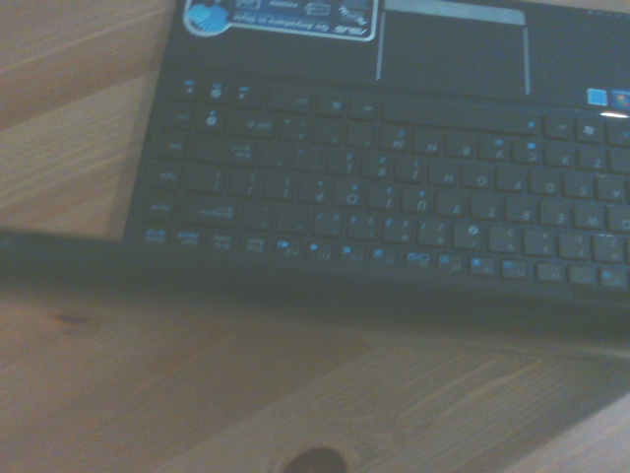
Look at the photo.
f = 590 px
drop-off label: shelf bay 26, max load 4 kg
Input: Please report the distance between the lens and the keyboard near (x=394, y=212). [cm] Digits only.
Output: 31.5
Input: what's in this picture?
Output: an open dark asus laptop, seen upside down from above its screen edge, sits on a wooden surface with visible grain and knots.
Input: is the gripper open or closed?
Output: can't tell, no gripper is clearly visible in the photo.
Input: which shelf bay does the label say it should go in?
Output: shelf bay 26
